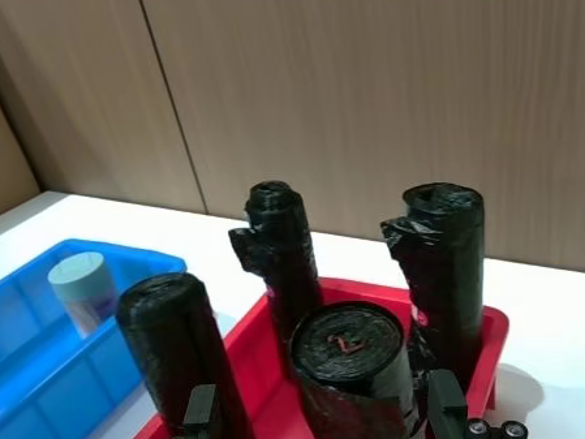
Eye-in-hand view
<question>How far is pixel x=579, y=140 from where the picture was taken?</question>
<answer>~0.407 m</answer>
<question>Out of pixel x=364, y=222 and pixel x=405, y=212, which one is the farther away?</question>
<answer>pixel x=364, y=222</answer>
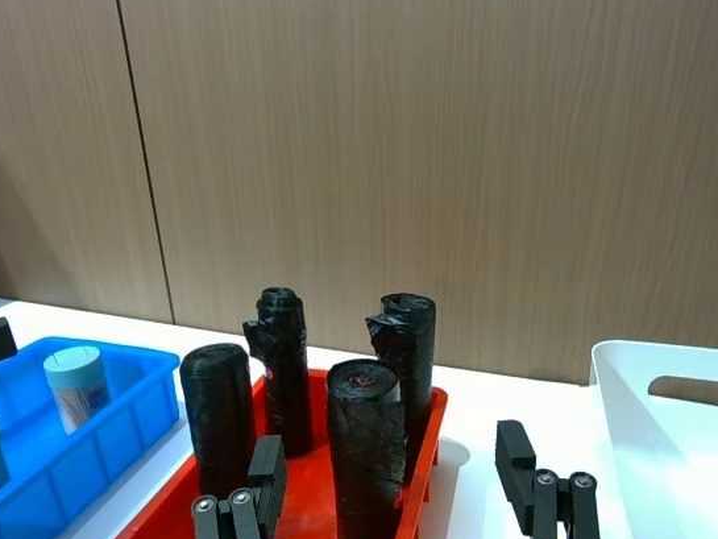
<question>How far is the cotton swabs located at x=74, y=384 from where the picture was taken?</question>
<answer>~0.496 m</answer>
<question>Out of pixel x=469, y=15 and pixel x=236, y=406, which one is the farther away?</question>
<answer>pixel x=469, y=15</answer>
